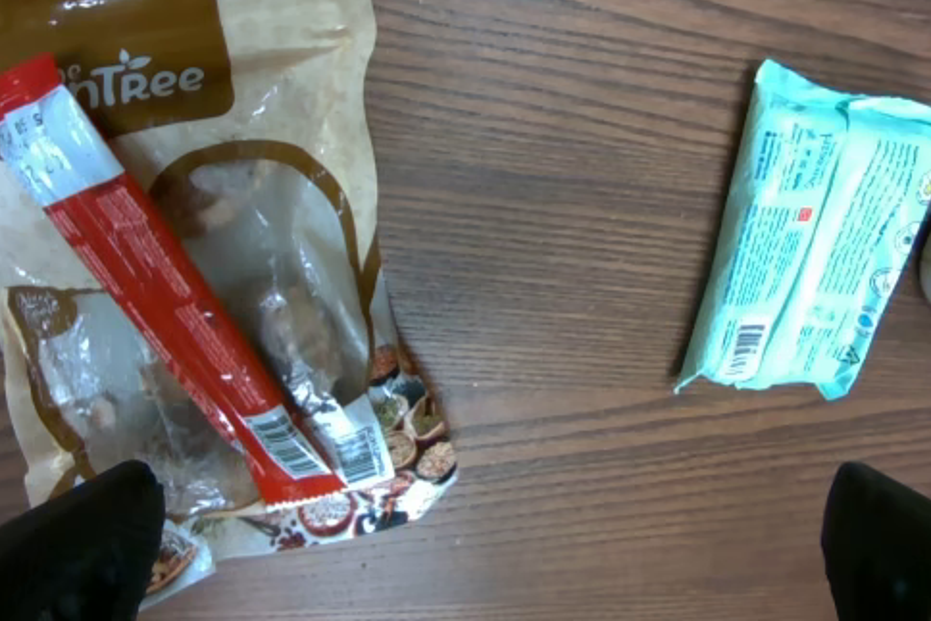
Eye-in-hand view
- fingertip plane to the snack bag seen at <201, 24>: 12 cm
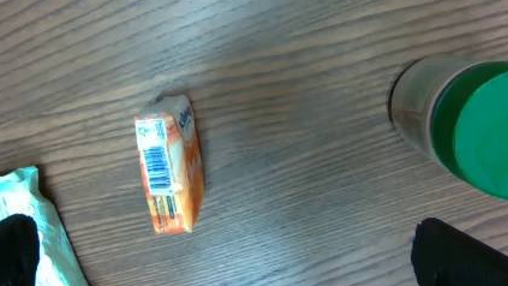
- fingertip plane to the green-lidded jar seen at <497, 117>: 9 cm
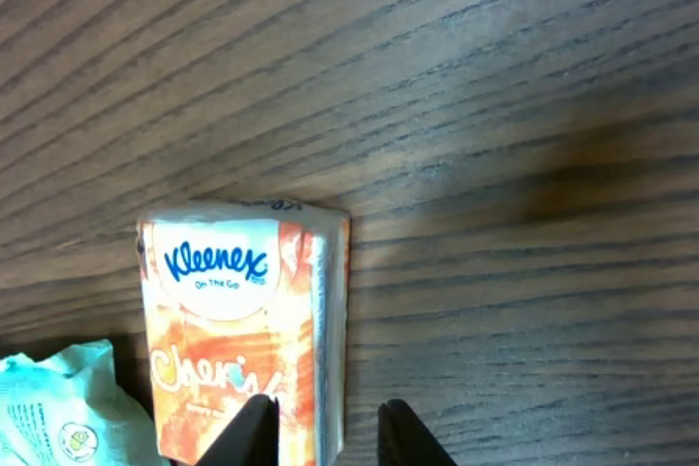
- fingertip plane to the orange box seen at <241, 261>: 3 cm
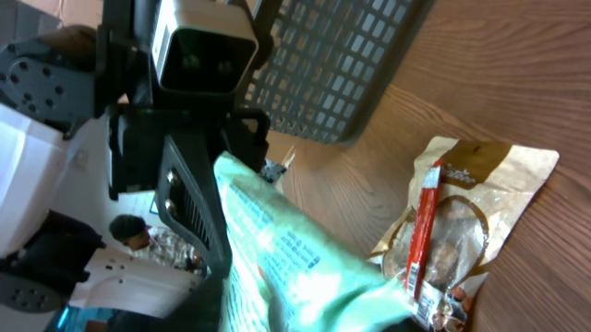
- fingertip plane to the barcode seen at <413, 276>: 16 cm
